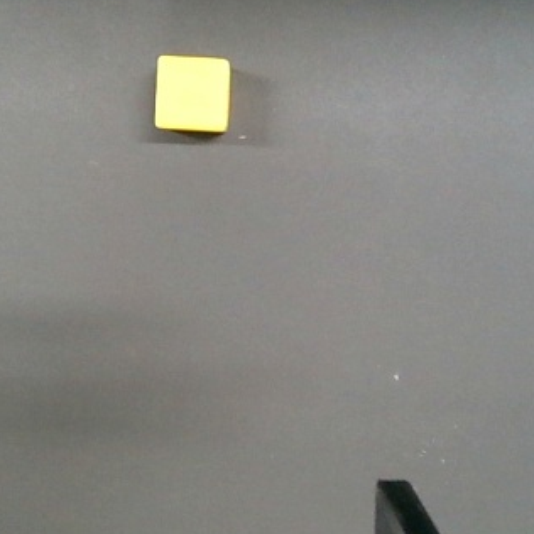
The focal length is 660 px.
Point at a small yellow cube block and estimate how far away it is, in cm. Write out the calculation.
Location: (193, 83)
Endpoints: (191, 130), (194, 56)
Size in the image = √((194 - 191)² + (130 - 56)²) = 74 px
Real size ≈ 5.1 cm
Depth = focal length × real size / size in the image = 660 × 5.1 / 74 = 45.5 cm
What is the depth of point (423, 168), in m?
0.508
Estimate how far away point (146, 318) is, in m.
0.542
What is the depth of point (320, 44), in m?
0.494
